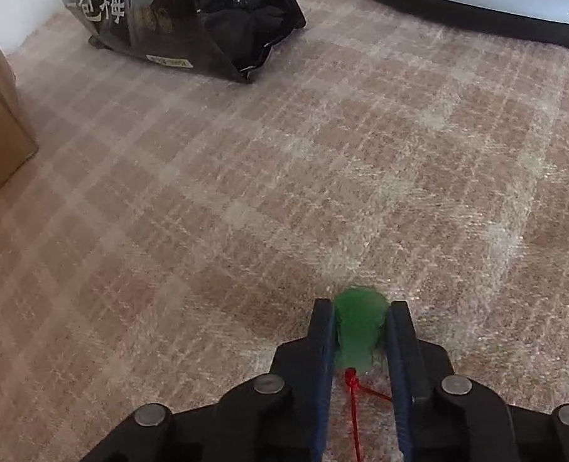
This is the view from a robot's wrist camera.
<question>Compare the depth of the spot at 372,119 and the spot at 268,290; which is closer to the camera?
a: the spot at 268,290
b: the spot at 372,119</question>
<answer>a</answer>
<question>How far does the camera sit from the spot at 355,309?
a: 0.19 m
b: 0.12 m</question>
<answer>b</answer>
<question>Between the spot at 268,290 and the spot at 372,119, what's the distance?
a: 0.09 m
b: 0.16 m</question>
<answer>a</answer>
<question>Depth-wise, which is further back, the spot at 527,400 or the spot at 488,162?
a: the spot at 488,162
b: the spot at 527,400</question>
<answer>a</answer>
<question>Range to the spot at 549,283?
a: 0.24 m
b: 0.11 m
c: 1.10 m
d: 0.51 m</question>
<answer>b</answer>
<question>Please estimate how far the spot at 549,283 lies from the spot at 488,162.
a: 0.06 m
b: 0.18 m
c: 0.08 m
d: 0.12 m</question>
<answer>a</answer>
